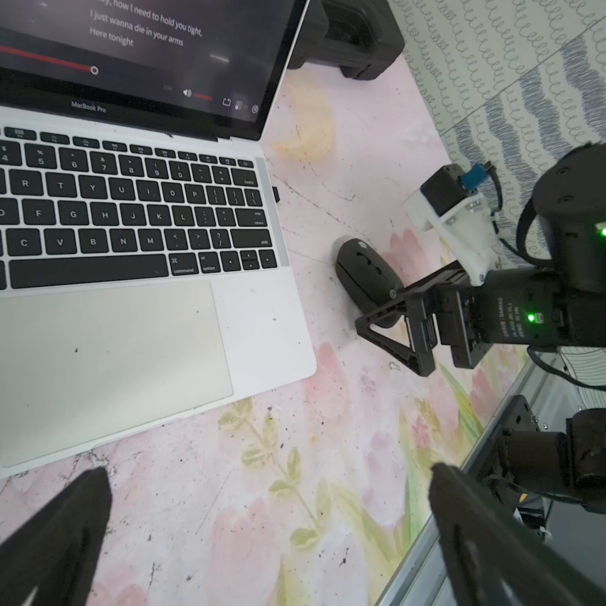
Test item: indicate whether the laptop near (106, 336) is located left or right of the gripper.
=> left
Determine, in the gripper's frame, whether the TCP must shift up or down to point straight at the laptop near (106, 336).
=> down
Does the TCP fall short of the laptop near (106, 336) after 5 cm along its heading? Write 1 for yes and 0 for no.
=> 1
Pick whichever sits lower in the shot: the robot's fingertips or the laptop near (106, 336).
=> the robot's fingertips
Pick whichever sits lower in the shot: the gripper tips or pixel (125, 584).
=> pixel (125, 584)
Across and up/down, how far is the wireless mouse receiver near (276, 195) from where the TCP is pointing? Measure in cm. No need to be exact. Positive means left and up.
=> -1, +2
